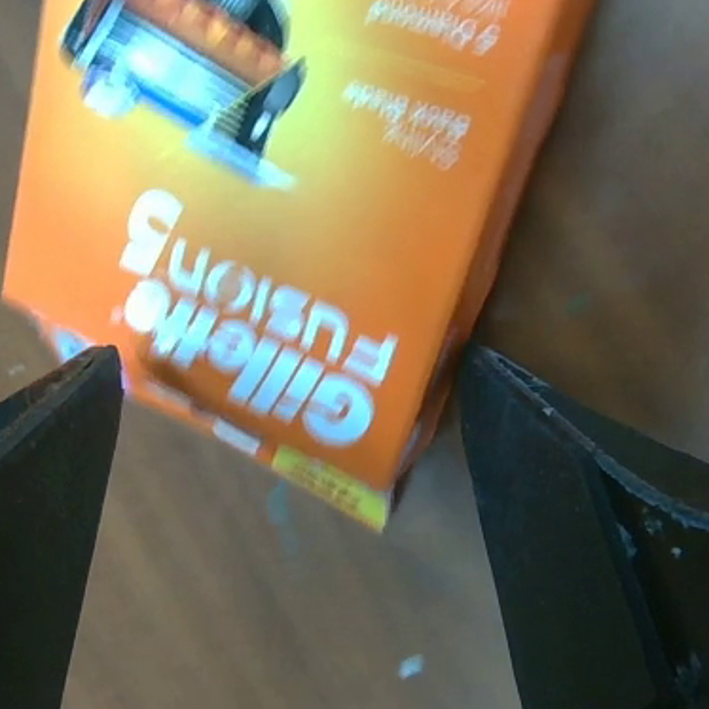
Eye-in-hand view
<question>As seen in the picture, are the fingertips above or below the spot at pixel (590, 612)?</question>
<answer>above</answer>
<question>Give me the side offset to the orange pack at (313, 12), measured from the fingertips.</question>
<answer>right 0.5 cm</answer>
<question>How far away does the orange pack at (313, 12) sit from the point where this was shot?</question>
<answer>12.9 cm</answer>
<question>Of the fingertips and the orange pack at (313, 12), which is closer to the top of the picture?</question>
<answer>the orange pack at (313, 12)</answer>
